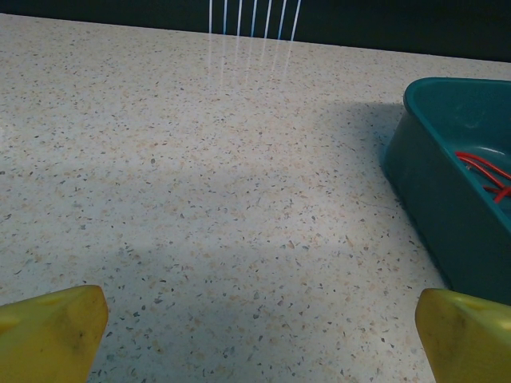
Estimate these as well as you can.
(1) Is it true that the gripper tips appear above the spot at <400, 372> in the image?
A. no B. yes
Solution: B
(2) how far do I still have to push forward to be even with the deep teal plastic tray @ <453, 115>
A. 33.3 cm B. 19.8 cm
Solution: B
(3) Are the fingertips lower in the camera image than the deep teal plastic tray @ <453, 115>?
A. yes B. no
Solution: A
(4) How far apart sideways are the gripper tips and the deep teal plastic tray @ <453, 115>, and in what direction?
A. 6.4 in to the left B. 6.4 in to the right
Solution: B
